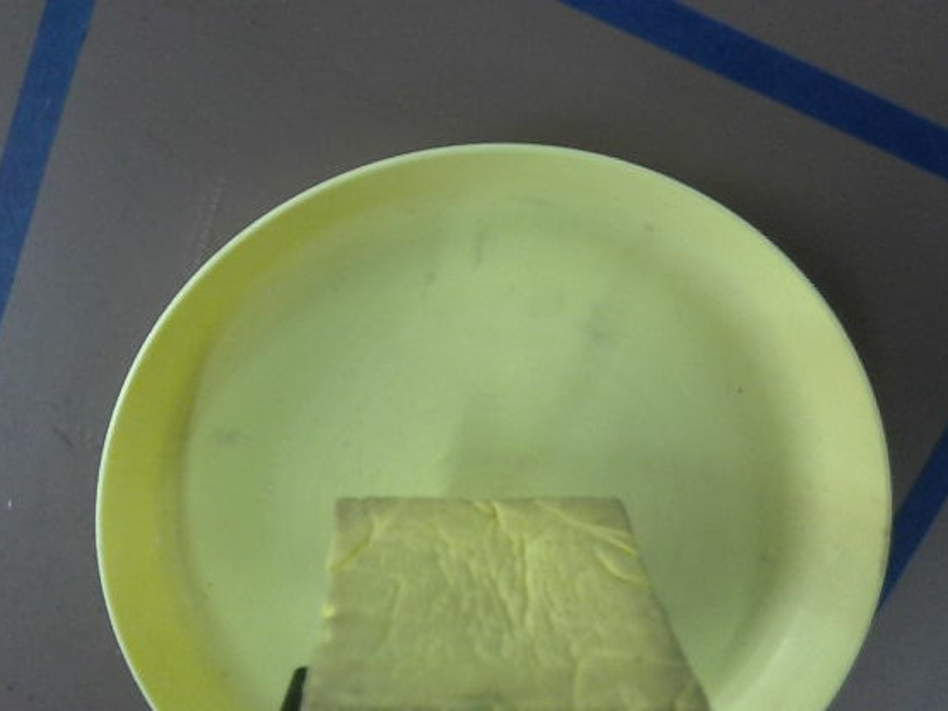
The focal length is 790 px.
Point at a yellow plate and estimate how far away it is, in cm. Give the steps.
Location: (470, 320)
Endpoints: (103, 459), (883, 440)
Size in pixels = √((883 − 103)² + (459 − 440)²) = 780 px
Actual size ≈ 18.1 cm
Depth = focal length × actual size / size in pixels = 790 × 18.1 / 780 = 18.3 cm
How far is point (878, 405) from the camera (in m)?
0.198
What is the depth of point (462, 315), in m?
0.190
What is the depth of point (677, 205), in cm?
17.0
